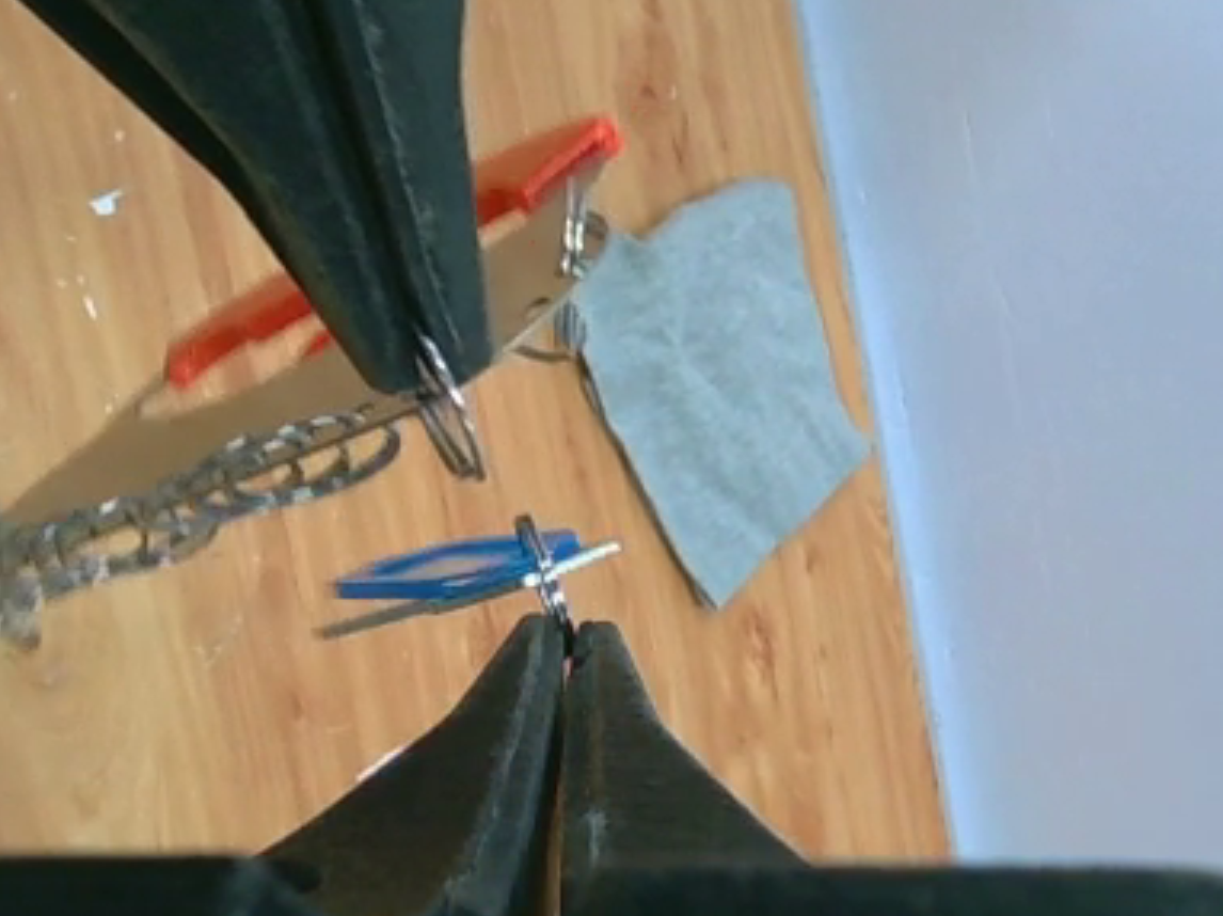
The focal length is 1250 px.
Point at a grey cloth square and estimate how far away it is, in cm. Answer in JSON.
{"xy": [705, 353], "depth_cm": 67.6}
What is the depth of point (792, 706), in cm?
72.9
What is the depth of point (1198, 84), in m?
0.668
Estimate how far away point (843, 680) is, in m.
0.766
